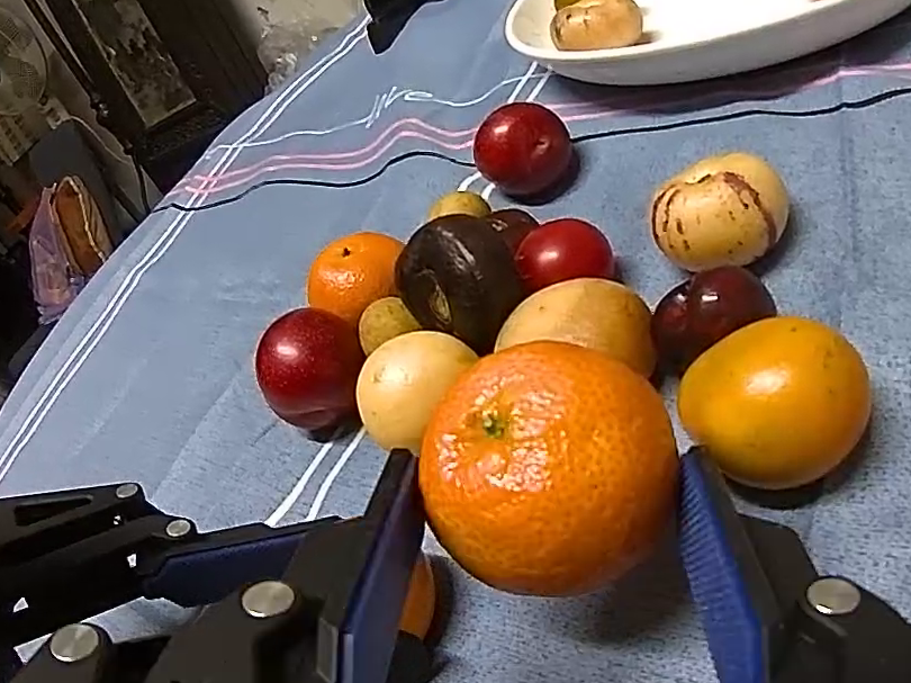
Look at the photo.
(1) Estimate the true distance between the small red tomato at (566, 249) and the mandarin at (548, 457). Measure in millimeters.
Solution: 112 mm
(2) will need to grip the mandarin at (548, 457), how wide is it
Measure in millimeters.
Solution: 43 mm
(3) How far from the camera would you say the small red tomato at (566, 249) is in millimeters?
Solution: 210 mm
